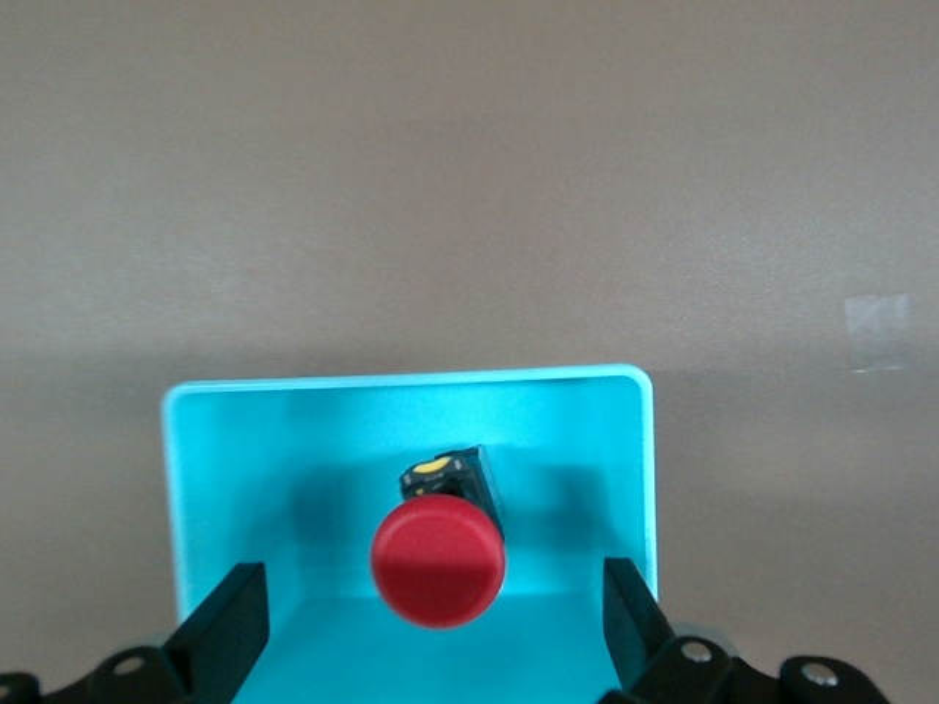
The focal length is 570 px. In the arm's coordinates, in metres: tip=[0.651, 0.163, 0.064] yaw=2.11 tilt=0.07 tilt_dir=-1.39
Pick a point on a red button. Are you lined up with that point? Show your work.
Red button: at (439, 563)
Where the gripper would land: (438, 573)
Offset right in the image ≈ 0.001 m
Offset up in the image ≈ 0.004 m
Image right, in the arm's axes = (cos(yaw), sin(yaw)) = (cos(2.11), sin(2.11)) = (-0.513, 0.858)
Image up, in the arm's axes = (-sin(yaw), cos(yaw)) = (-0.858, -0.513)
Move = offset right × image right + offset up × image up = 0.001 × (-0.513, 0.858) + 0.004 × (-0.858, -0.513) = (-0.004, -0.001) m
Goal = tip + move = (0.651, 0.163) + (-0.004, -0.001) = (0.647, 0.162) m
Distance to move = √((-0.004)² + (-0.001)²) = 0.004 m
Lined up (within 0.02 m)? 0.004 < 0.02, so yes
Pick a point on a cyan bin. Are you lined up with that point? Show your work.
Cyan bin: at (236, 440)
Where the gripper would land: (438, 573)
Offset right in the image ≈ -0.074 m
Offset up in the image ≈ 0.032 m
Image right, in the arm's axes = (cos(yaw), sin(yaw)) = (cos(2.11), sin(2.11)) = (-0.513, 0.858)
Image up, in the arm's axes = (-sin(yaw), cos(yaw)) = (-0.858, -0.513)
Move = offset right × image right + offset up × image up = -0.074 × (-0.513, 0.858) + 0.032 × (-0.858, -0.513) = (0.011, -0.080) m
Goal = tip + move = (0.651, 0.163) + (0.011, -0.080) = (0.662, 0.083) m
Distance to move = √(0.011² + (-0.080)²) = 0.081 m
Lined up (within 0.02 m)? 0.081 ≥ 0.02, so no
